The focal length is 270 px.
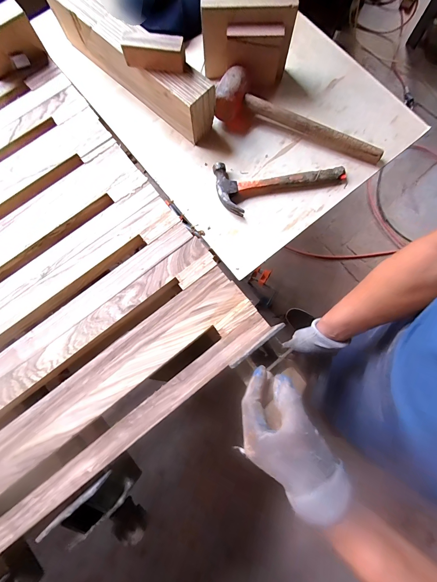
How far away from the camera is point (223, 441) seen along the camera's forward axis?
134.5cm

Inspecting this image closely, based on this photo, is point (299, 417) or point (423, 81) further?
point (423, 81)

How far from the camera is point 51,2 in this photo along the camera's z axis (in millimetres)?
585

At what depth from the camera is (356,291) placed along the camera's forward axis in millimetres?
459

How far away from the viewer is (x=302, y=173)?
0.60 m

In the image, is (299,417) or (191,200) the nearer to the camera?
(299,417)

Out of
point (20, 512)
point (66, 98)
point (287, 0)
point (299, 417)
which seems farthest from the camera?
point (66, 98)

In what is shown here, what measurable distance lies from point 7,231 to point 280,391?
57.1cm

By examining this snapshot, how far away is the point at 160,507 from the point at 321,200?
1.37 meters

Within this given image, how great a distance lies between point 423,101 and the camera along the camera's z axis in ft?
4.93

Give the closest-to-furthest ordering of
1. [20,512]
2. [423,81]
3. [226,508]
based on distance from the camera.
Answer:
[20,512] < [226,508] < [423,81]

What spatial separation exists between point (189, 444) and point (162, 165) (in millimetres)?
1256

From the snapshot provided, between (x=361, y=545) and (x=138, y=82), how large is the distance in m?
0.85

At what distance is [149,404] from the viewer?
1.528 ft

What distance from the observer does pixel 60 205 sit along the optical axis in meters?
0.52

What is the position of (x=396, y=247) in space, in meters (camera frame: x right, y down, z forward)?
(0.952, -0.233, 1.415)

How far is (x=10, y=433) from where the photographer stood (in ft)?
1.47

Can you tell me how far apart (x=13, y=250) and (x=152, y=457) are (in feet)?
3.68

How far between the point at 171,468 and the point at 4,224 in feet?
3.99

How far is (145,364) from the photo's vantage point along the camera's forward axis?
47.3 centimetres

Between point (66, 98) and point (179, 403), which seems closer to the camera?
point (179, 403)

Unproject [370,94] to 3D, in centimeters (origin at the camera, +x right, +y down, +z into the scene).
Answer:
(36.6, -47.3, 63.7)

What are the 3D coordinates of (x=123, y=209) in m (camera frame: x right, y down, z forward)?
(-0.186, -0.160, 0.521)
